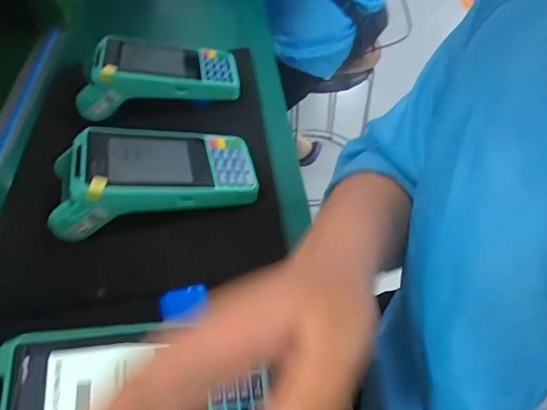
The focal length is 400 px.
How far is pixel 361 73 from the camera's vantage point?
1074 millimetres

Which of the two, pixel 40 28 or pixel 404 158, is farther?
pixel 40 28

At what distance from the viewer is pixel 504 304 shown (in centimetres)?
18.0

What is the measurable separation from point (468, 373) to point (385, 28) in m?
0.969

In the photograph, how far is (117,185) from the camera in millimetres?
307

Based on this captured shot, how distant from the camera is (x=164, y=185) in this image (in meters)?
0.321

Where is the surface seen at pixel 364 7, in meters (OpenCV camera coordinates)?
(0.211, -0.462, 0.930)

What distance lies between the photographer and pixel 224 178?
0.348 metres

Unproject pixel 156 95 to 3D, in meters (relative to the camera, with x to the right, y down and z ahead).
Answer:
(-0.126, -0.118, 0.429)

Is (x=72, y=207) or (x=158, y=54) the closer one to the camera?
(x=72, y=207)

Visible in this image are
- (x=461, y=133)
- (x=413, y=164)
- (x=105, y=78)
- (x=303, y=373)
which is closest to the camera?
(x=303, y=373)

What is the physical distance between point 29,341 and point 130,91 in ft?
0.918

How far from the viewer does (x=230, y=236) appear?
407 mm

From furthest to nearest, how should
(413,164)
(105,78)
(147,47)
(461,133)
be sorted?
(147,47) → (105,78) → (413,164) → (461,133)

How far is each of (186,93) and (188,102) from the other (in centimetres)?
1.2

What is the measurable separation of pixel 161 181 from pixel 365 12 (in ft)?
2.650

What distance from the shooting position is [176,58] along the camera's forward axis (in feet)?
1.580

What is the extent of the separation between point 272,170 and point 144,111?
0.160m

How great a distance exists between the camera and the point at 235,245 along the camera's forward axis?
0.416 m

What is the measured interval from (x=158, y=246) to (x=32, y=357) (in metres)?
0.190

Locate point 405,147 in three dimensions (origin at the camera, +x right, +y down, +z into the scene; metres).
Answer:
(0.098, -0.043, 0.296)

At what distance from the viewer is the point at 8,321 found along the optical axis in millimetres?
310
